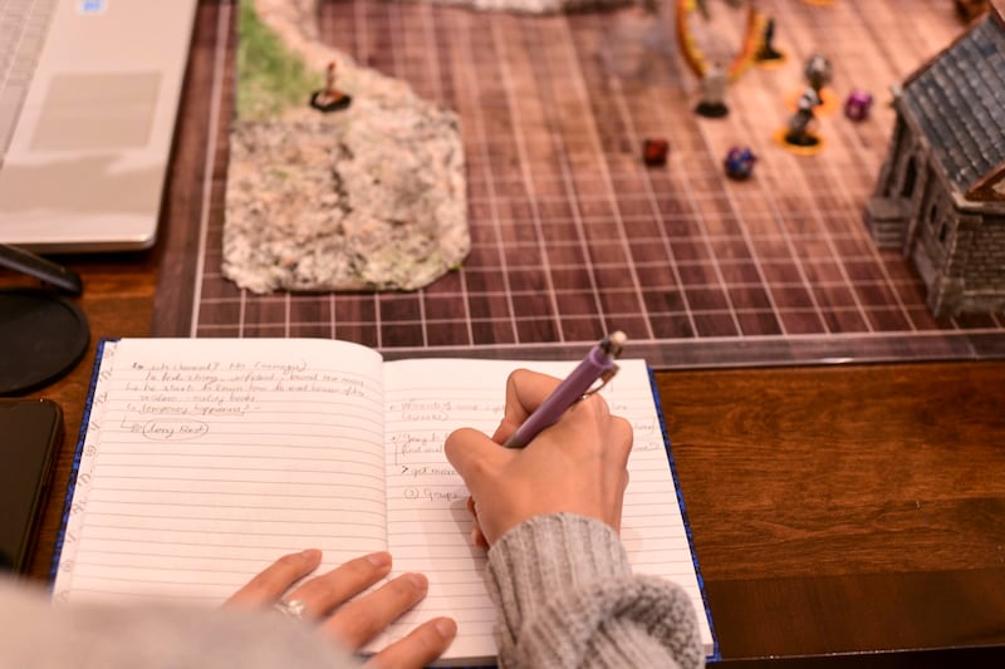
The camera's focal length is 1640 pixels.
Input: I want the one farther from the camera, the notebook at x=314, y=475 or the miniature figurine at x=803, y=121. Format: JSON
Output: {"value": "miniature figurine"}
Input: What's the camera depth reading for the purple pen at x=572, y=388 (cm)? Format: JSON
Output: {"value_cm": 73.8}
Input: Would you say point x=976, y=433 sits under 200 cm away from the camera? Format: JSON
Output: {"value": true}
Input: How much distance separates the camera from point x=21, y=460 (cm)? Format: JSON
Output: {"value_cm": 78.6}
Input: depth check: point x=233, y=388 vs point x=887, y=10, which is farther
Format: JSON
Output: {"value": "point x=887, y=10"}
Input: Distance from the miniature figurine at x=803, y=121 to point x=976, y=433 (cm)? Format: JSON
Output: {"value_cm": 28.3}
